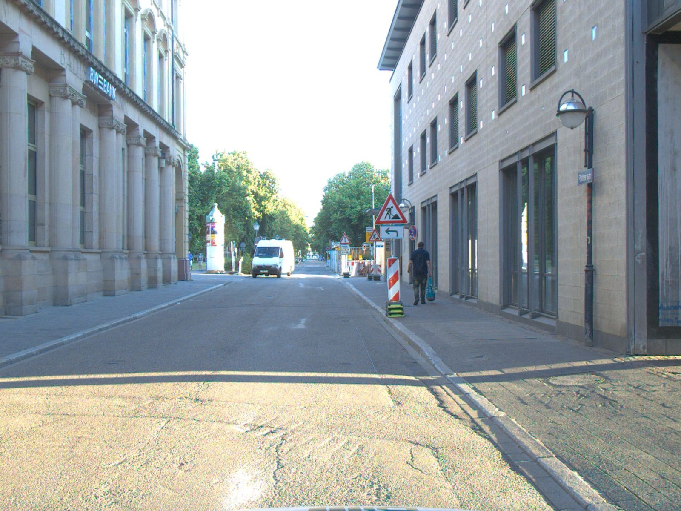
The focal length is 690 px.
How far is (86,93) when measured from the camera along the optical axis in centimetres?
2166

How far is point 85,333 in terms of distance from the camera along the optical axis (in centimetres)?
1369

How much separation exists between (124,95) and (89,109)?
2.28 metres

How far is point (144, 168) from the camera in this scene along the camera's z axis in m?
29.8

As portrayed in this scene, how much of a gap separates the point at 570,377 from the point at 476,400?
152cm

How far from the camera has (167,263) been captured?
107 feet

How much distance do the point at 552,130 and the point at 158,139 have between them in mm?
21750

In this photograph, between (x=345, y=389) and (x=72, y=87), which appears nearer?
(x=345, y=389)

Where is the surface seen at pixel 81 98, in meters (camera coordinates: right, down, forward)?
(-7.69, -4.44, 20.25)

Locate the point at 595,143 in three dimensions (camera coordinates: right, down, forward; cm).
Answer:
(388, -162, 1051)

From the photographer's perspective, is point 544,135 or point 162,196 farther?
point 162,196

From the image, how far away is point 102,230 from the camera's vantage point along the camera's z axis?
77.5 ft

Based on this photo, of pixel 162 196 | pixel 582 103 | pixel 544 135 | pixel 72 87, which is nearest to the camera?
pixel 582 103

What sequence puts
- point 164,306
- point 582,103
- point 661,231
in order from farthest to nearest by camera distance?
point 164,306 → point 582,103 → point 661,231

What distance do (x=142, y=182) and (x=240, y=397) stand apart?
2157cm

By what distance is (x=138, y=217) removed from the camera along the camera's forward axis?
89.4 feet

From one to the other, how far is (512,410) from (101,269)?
18974 millimetres

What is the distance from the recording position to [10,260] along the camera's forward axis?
52.6 feet

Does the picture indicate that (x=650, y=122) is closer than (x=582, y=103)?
Yes

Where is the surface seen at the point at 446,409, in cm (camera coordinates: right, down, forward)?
(110, 153, 719)

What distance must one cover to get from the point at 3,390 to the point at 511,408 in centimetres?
590

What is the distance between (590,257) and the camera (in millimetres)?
10894

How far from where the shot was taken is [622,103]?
9.67m
